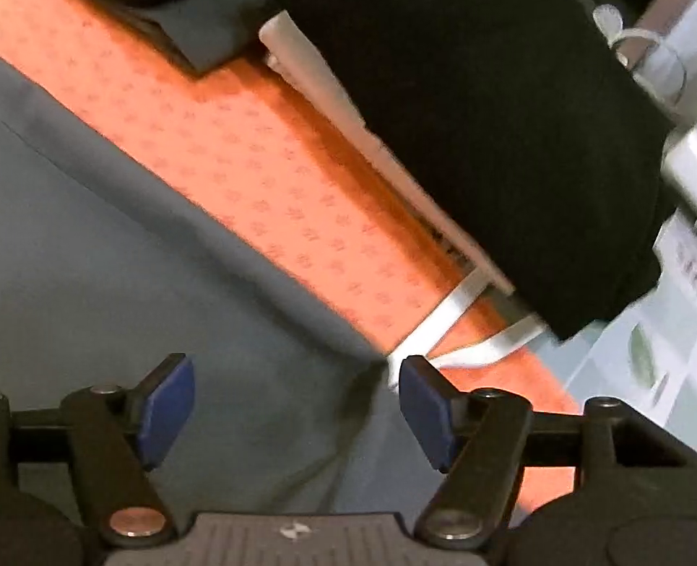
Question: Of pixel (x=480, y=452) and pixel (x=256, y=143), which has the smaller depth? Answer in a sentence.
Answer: Pixel (x=480, y=452) and pixel (x=256, y=143) differ in depth, and the closer of them is pixel (x=480, y=452).

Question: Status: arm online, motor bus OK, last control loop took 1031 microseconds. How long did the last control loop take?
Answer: The last control loop took 1031 microseconds.

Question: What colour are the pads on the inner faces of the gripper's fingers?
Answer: The pads on the gripper's fingers are dark blue.

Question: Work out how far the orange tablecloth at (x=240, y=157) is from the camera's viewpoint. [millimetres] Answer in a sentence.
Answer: The camera sees the orange tablecloth at (x=240, y=157) at a depth of 355 mm.

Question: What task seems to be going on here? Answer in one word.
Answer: Folding

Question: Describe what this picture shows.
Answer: A gripper with two open fingers is held above grey fabric with a white strap, lying on a patterned cloth beside a pile of black fabric.

